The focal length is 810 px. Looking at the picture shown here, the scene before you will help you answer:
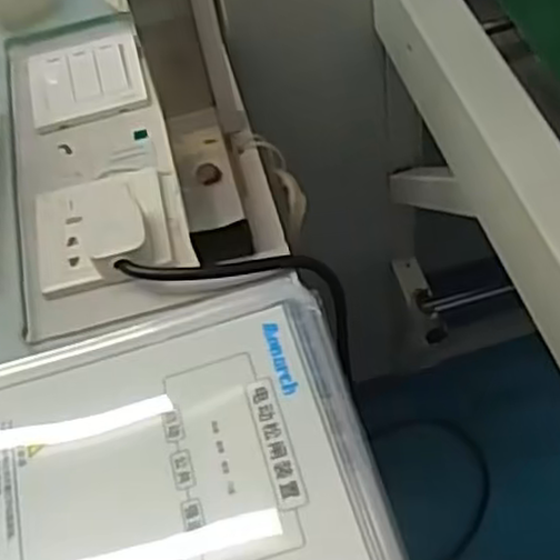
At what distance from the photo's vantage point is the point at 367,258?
38.72 inches

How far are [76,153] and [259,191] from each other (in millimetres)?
142

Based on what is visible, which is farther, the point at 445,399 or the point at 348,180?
the point at 445,399

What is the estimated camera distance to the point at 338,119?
925 mm

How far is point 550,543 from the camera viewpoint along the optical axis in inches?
41.41

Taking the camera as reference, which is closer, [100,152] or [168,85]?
[168,85]

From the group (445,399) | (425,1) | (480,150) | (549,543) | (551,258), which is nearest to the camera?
(551,258)

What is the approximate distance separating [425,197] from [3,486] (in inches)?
18.28

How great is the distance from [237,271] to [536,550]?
2.390 ft

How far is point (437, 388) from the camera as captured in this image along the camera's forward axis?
1.215 meters

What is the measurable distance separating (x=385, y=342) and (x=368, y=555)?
698 millimetres

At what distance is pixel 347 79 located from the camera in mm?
906

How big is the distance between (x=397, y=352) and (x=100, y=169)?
0.553m

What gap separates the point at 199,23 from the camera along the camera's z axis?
509mm

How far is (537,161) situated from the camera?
1.578ft

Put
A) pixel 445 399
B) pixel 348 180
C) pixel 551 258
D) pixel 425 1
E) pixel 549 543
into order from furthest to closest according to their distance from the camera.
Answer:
pixel 445 399
pixel 549 543
pixel 348 180
pixel 425 1
pixel 551 258

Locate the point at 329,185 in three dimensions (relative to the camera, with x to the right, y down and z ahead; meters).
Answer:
(0.058, -0.112, 0.958)

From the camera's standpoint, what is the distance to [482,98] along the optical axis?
51.4 cm

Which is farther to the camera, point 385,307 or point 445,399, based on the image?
point 445,399

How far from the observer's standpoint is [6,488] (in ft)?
1.174

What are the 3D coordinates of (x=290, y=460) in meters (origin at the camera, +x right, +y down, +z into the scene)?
(0.004, 0.077, 0.349)

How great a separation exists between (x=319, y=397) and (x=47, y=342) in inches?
7.96

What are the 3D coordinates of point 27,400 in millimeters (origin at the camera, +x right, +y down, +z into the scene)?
(-177, 84, 568)
